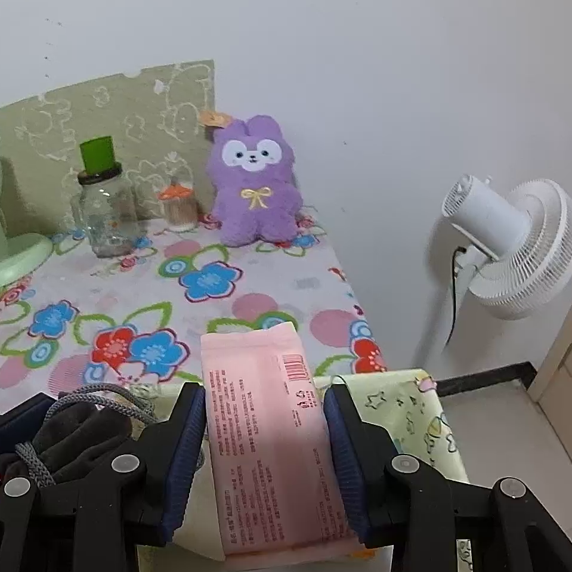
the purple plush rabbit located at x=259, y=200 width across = 12 cm
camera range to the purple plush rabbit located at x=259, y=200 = 52 cm
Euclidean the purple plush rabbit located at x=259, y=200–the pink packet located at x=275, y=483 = 47 cm
